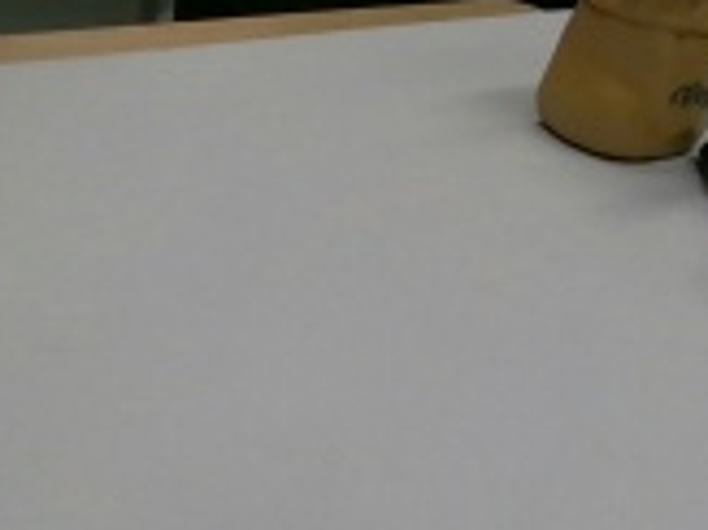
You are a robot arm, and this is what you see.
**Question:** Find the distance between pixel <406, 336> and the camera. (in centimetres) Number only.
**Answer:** 28.4

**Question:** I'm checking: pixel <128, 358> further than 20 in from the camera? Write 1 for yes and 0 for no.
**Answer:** 0

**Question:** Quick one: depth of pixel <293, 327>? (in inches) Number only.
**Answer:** 10.9

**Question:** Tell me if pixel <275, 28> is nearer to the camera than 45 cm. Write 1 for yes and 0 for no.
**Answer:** 0

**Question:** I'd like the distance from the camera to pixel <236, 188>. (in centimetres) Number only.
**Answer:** 35.5

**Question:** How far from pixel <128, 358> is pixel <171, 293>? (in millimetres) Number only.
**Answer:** 37

